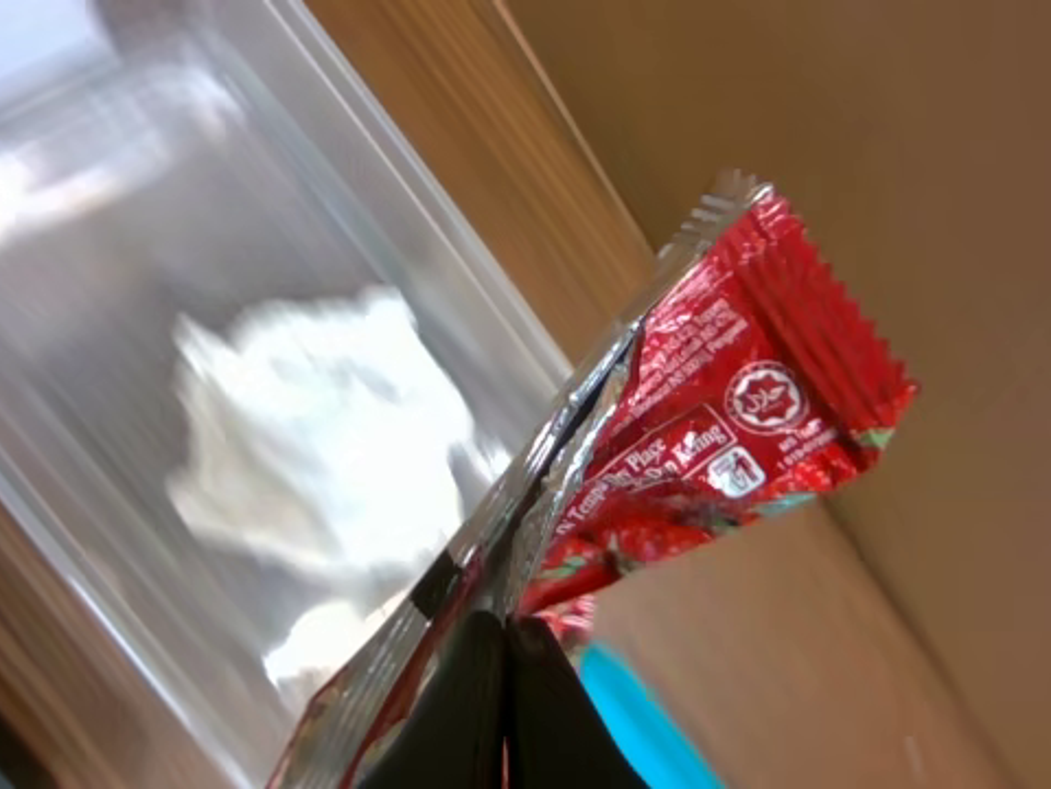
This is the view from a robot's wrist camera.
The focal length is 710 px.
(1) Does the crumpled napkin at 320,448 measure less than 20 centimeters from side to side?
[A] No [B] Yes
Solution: B
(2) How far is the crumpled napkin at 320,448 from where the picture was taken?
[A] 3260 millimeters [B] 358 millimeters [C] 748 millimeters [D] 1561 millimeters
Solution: B
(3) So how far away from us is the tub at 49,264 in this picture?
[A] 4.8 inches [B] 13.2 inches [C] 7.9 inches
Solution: B
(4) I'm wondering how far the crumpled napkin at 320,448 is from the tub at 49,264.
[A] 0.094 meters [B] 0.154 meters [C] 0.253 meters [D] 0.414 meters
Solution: B
